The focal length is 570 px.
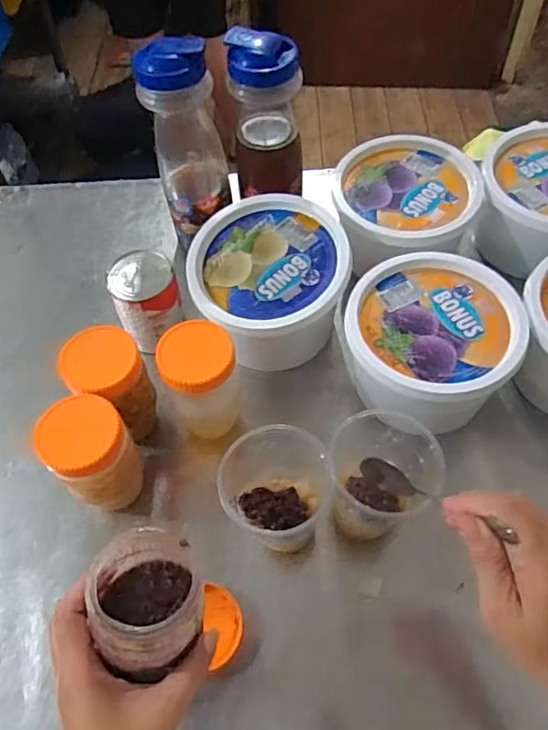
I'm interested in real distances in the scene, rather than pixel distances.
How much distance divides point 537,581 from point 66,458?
1.197 feet

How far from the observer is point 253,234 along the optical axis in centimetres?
64.3

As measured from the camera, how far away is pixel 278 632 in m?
0.530

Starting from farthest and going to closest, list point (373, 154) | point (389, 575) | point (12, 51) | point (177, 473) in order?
1. point (12, 51)
2. point (373, 154)
3. point (177, 473)
4. point (389, 575)

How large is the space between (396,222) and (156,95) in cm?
29.4

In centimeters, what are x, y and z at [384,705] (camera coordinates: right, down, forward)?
(9.6, 29.4, 49.5)

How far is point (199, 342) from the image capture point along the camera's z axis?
0.532 m

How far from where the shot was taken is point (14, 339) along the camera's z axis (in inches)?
29.25

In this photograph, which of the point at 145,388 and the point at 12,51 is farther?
the point at 12,51

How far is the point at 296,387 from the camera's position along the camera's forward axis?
26.57 inches

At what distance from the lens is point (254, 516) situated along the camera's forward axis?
0.499 meters

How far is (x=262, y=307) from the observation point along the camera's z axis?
59.7 cm

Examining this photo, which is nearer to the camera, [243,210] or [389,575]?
[389,575]

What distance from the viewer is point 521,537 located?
0.325 metres

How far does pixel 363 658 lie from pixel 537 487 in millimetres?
265

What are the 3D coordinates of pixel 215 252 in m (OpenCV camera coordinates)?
(-0.065, -0.125, 0.638)

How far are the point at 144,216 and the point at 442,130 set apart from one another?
2.029 m

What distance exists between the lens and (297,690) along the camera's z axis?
50.7 centimetres

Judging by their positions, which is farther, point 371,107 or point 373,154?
point 371,107

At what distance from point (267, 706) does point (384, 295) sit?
402mm

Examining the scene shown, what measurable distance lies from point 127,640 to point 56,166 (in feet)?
8.554

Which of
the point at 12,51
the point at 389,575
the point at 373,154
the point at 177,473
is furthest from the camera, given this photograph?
the point at 12,51

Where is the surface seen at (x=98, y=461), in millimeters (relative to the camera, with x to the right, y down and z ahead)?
(-149, 82, 489)
